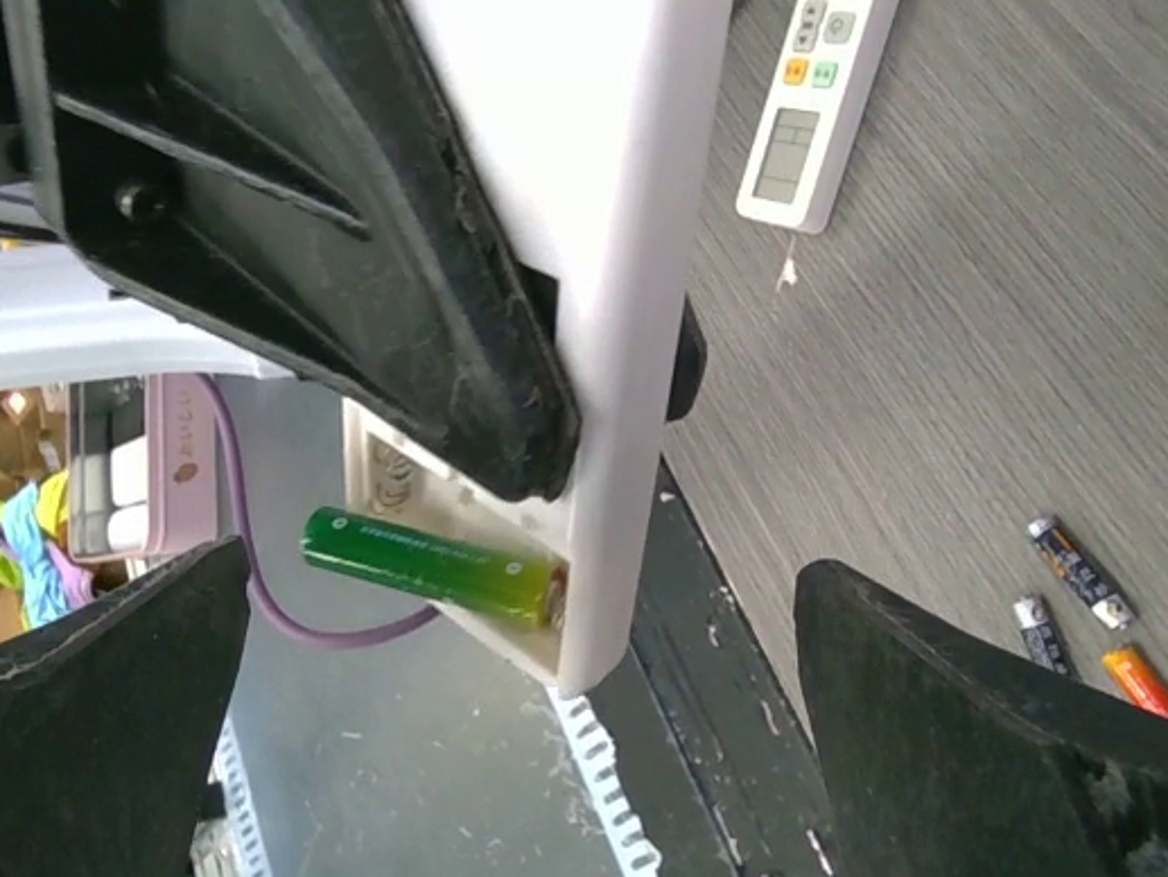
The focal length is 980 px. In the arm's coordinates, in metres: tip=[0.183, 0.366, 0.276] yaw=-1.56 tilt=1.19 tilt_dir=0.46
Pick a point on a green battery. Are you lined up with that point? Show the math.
Green battery: at (507, 586)
Spot straight below the gripper: (516, 565)
Error right in the picture: about 0.003 m
Error up in the picture: about -0.003 m
Picture right, in the arm's axes = (cos(yaw), sin(yaw)) = (cos(-1.56), sin(-1.56)) = (0.011, -1.000)
Picture up, in the arm's axes = (-sin(yaw), cos(yaw)) = (1.000, 0.011)
Move = error right * picture right + error up * picture up = 0.003 * (0.011, -1.000) + (-0.003) * (1.000, 0.011) = (-0.003, -0.003) m
New position = tip + move = (0.183, 0.366) + (-0.003, -0.003) = (0.180, 0.363) m
Distance to move = sqrt((-0.003)^2 + (-0.003)^2) = 0.004 m
Lined up (within 0.02 m)? 0.004 < 0.02, so yes
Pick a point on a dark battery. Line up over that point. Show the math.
Dark battery: at (1071, 566)
Spot straight below the gripper: (516, 565)
Error right in the picture: about -0.001 m
Error up in the picture: about 0.000 m
Picture right, in the arm's axes = (cos(yaw), sin(yaw)) = (cos(-1.56), sin(-1.56)) = (0.011, -1.000)
Picture up, in the arm's axes = (-sin(yaw), cos(yaw)) = (1.000, 0.011)
Move = error right * picture right + error up * picture up = -0.001 * (0.011, -1.000) + 0.000 * (1.000, 0.011) = (0.000, 0.001) m
New position = tip + move = (0.183, 0.366) + (0.000, 0.001) = (0.183, 0.367) m
Distance to move = sqrt(0.000^2 + 0.001^2) = 0.001 m
Already lined up (within 0.02 m)? 0.001 < 0.02, so yes
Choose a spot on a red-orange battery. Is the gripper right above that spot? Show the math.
Red-orange battery: at (1119, 661)
Spot straight below the gripper: (516, 565)
Error right in the picture: about 0.012 m
Error up in the picture: about -0.030 m
Picture right, in the arm's axes = (cos(yaw), sin(yaw)) = (cos(-1.56), sin(-1.56)) = (0.011, -1.000)
Picture up, in the arm's axes = (-sin(yaw), cos(yaw)) = (1.000, 0.011)
Move = error right * picture right + error up * picture up = 0.012 * (0.011, -1.000) + (-0.030) * (1.000, 0.011) = (-0.030, -0.012) m
New position = tip + move = (0.183, 0.366) + (-0.030, -0.012) = (0.153, 0.354) m
Distance to move = sqrt((-0.030)^2 + (-0.012)^2) = 0.032 m
Lined up (within 0.02 m)? 0.032 >= 0.02, so no
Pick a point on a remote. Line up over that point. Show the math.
Remote: at (780, 193)
Spot straight below the gripper: (516, 565)
Error right in the picture: about -0.098 m (measured in the arm's xy plane; from this camera angle, the point appears right of the landing spot)
Error up in the picture: about 0.150 m
Picture right, in the arm's axes = (cos(yaw), sin(yaw)) = (cos(-1.56), sin(-1.56)) = (0.011, -1.000)
Picture up, in the arm's axes = (-sin(yaw), cos(yaw)) = (1.000, 0.011)
Move = error right * picture right + error up * picture up = -0.098 * (0.011, -1.000) + 0.150 * (1.000, 0.011) = (0.149, 0.100) m
New position = tip + move = (0.183, 0.366) + (0.149, 0.100) = (0.332, 0.466) m
Distance to move = sqrt(0.149^2 + 0.100^2) = 0.179 m
Already lined up (within 0.02 m)? 0.179 >= 0.02, so no
